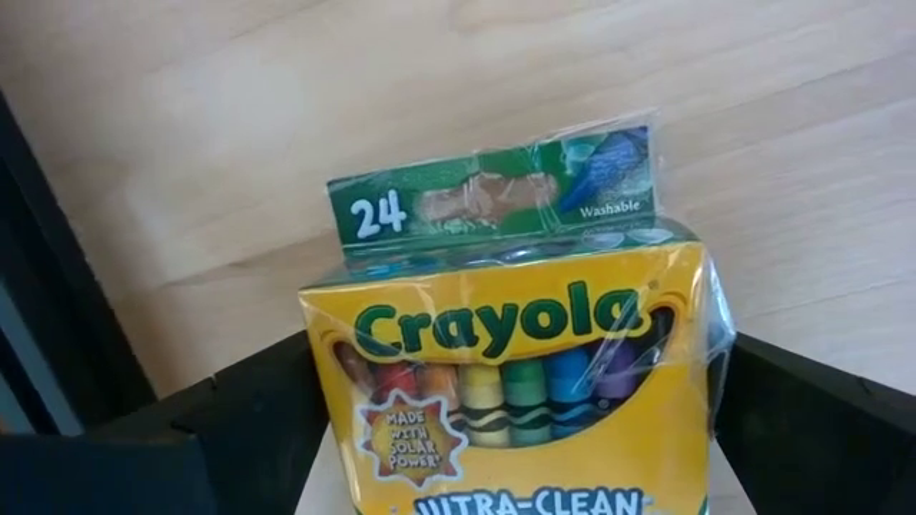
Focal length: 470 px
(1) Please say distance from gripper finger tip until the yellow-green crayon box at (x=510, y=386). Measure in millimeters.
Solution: about 27 millimeters
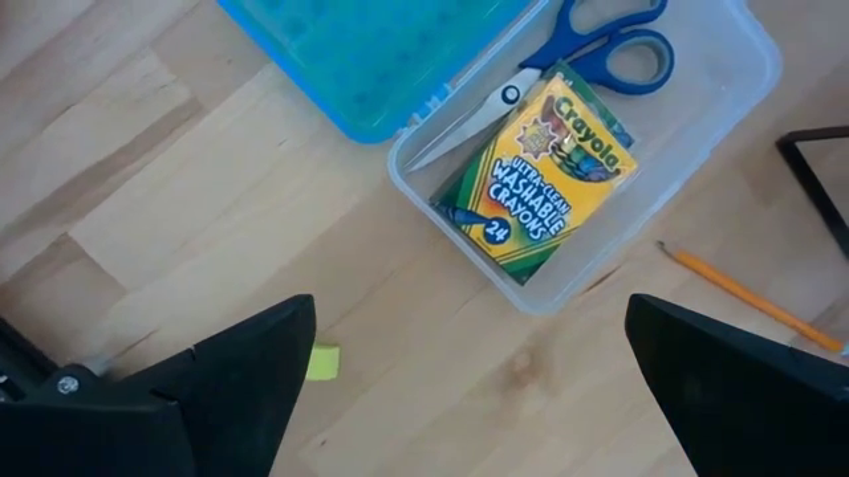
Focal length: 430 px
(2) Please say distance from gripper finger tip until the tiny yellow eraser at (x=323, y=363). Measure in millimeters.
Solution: about 188 millimeters
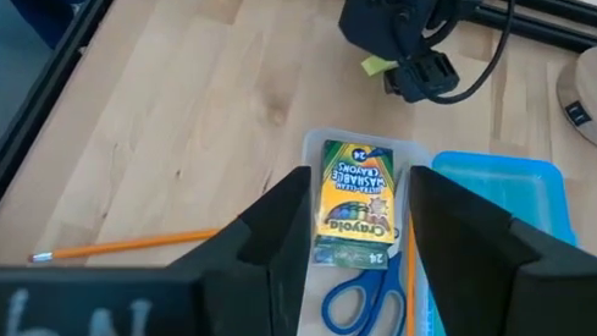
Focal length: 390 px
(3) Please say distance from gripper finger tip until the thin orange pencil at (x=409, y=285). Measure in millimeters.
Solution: about 306 millimeters
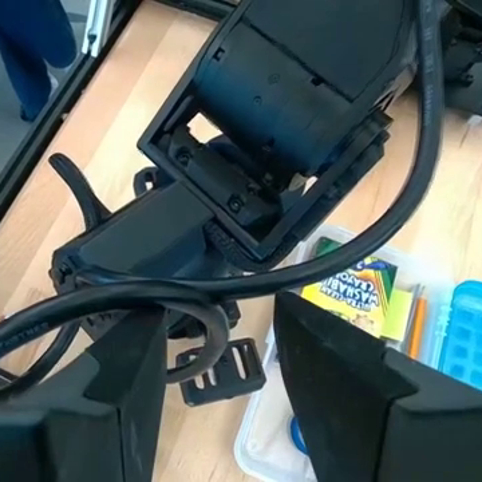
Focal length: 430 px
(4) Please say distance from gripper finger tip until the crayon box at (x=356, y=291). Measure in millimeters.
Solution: about 292 millimeters
